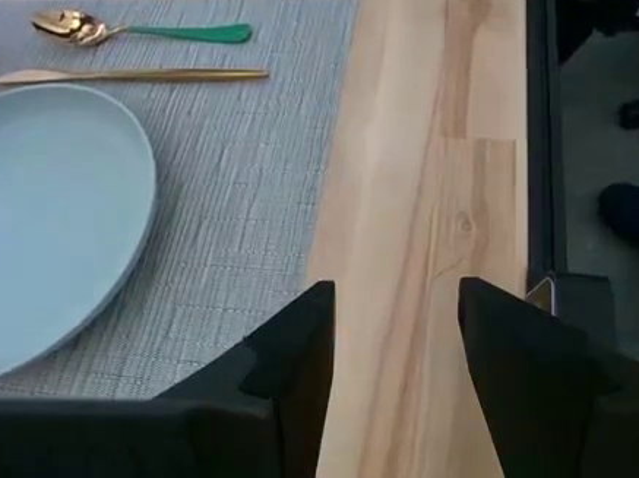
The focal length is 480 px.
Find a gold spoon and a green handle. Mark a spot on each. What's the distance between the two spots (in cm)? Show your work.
Gold spoon: pixel (66, 24), depth ~ 36.3 cm
Green handle: pixel (231, 32), depth ~ 35.7 cm
Offset in the image plane ~ 13.1 cm
Depth offset = 36.3 - 35.7 = 0.6 cm
Straight-line distance = sqrt(offset in the image plane**2 + depth offset**2) = sqrt(13.1**2 + 0.6**2) = 13.1 cm
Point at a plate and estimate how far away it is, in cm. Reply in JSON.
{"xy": [21, 187], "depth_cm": 30.6}
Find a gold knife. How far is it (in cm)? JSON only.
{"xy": [202, 75], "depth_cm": 34.0}
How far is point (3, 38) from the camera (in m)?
0.387
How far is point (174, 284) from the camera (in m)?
0.271
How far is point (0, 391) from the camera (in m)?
0.254
